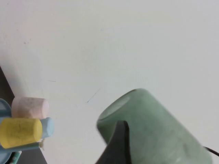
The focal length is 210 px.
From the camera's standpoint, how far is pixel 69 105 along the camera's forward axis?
0.78 meters

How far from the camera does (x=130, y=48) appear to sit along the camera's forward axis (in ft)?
2.13

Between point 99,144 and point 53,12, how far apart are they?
1.803 feet

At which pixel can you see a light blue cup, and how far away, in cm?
(48, 127), 62.2 cm

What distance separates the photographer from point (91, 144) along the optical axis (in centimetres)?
88.0

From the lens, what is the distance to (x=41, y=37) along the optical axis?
639 millimetres

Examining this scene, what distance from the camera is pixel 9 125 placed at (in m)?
0.54

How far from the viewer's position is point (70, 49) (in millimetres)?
659

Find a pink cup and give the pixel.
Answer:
[29, 106]

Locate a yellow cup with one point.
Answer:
[20, 132]

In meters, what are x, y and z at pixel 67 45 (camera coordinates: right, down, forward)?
(-0.134, -0.121, 0.651)

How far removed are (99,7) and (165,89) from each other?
347 mm

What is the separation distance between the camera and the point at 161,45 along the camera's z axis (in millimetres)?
642

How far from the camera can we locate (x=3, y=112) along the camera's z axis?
2.085 ft

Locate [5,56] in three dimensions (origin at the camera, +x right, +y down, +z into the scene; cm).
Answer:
(-33.6, -8.9, 67.2)

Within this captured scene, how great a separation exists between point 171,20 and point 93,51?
0.811 feet

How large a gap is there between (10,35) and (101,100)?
1.188ft
